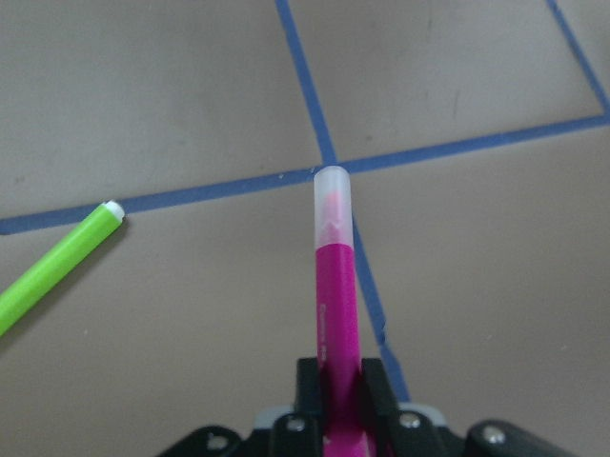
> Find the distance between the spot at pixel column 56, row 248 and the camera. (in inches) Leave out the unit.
9.4
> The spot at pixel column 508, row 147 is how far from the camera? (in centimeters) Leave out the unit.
32.7
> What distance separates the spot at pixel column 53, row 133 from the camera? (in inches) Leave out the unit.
10.9
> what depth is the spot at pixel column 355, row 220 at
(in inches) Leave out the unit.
11.3
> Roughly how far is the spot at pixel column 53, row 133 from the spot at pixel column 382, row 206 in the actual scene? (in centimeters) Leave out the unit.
21.3
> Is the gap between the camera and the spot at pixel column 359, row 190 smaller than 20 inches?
yes
